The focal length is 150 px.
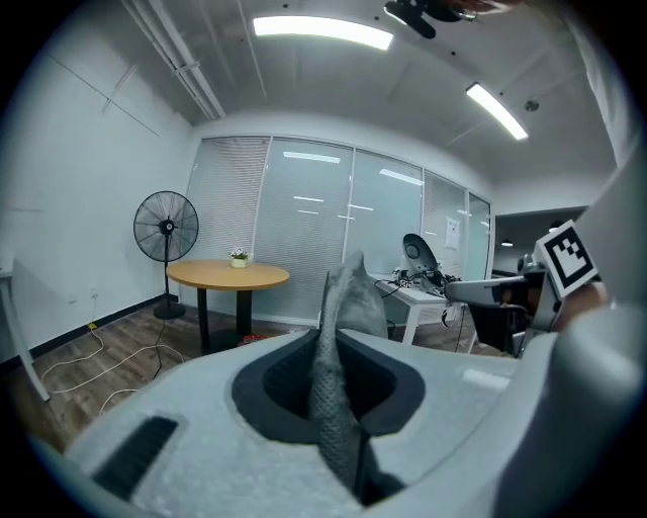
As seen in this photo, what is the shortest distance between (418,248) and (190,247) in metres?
2.644

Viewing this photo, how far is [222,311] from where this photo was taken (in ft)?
5.686

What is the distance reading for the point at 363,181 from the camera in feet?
6.040

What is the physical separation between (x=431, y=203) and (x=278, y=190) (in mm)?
2203

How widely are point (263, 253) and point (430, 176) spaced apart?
2.701 m

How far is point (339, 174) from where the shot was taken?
5.908 ft

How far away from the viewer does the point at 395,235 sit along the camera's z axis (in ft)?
6.331

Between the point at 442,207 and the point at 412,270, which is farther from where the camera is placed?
the point at 442,207

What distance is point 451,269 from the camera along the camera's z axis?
6.832ft

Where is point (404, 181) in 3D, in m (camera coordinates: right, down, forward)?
(1.168, -1.052, 1.911)

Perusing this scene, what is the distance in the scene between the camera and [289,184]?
173.8cm

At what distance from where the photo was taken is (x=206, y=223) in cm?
164.1

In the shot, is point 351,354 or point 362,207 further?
point 362,207

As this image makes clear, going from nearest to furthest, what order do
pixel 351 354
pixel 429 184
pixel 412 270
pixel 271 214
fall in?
pixel 351 354, pixel 412 270, pixel 271 214, pixel 429 184

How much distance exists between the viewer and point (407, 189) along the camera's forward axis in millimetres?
1921

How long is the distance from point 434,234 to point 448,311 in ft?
4.837

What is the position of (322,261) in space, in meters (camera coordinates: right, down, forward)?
(-0.005, 0.081, 1.841)

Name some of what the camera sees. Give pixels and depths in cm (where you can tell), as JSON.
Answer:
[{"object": "standing fan", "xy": [167, 228]}, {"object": "round wooden table", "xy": [227, 272], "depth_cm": 102.1}]
